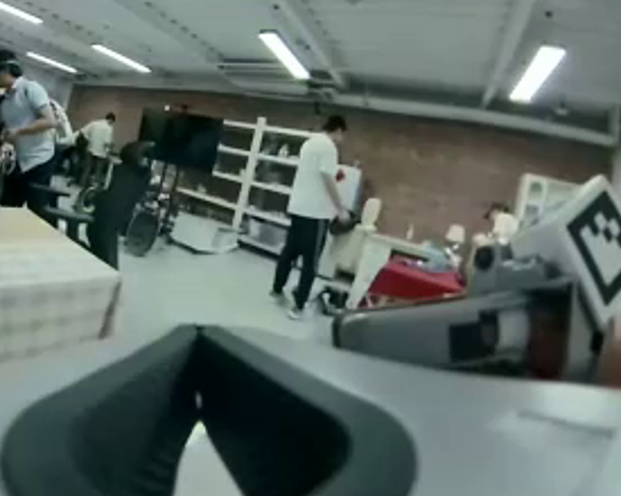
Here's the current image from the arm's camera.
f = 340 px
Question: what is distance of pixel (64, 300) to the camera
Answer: 0.647m.

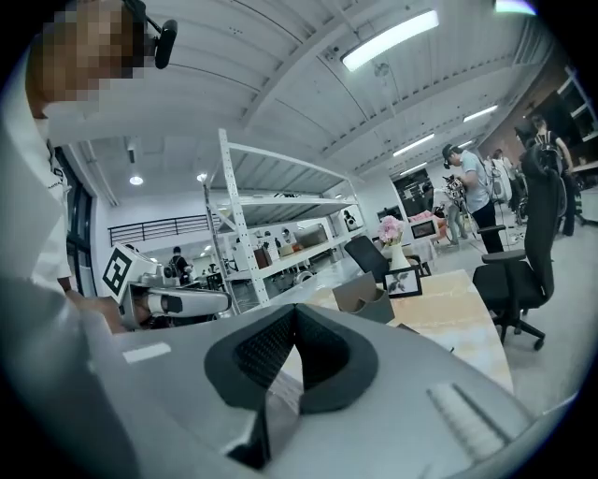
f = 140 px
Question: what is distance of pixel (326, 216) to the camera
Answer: 2.538m.

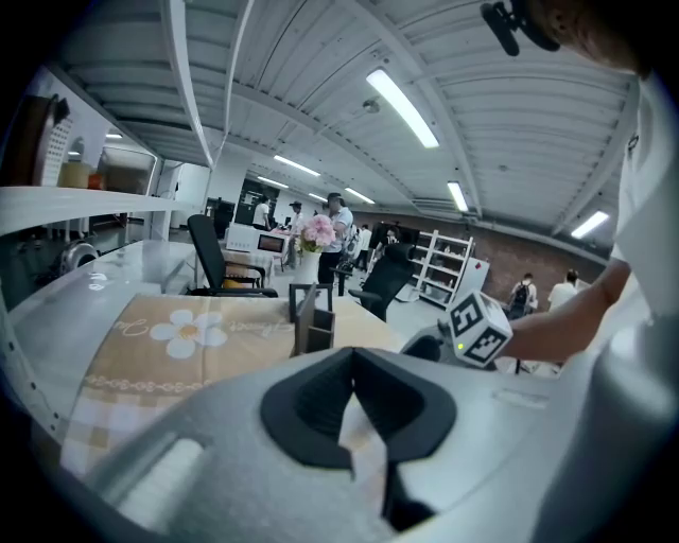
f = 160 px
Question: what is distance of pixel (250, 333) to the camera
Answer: 0.341m.

